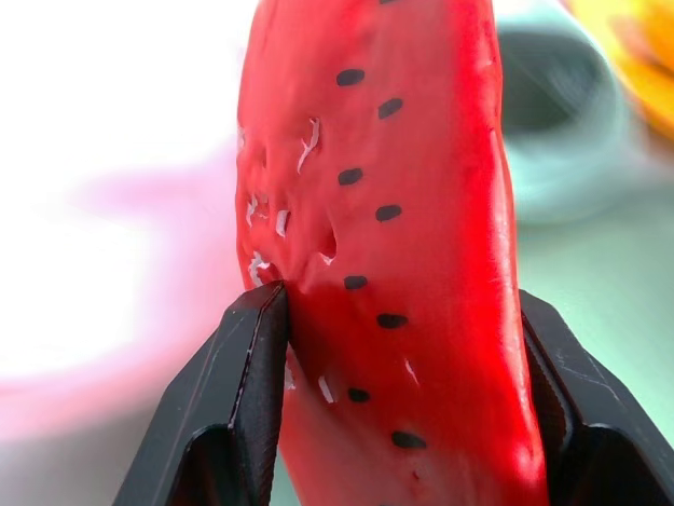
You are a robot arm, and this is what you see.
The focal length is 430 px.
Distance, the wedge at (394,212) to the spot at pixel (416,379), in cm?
2.6 centimeters
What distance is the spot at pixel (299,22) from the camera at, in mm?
87 millimeters
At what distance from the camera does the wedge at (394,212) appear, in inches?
2.6 inches
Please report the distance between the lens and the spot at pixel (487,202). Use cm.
5.7 centimeters
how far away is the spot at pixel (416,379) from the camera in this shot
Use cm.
6.5 centimeters
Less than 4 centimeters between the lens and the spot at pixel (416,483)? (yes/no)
No
